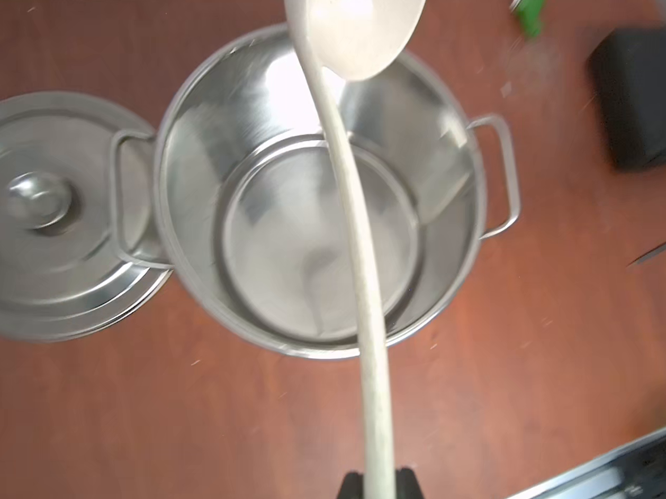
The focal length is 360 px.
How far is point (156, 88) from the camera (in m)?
0.43
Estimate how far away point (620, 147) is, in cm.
52.8
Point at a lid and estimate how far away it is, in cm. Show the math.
Location: (16, 257)
Opposite edges: (21, 96), (51, 341)
Apparent span = √((51 − 21)² + (341 − 96)²) = 247 px
Real span ≈ 25.6 cm
Distance from the camera = focal length × real span / apparent span = 360 × 25.6 / 247 = 37.3 cm
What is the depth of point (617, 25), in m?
0.58
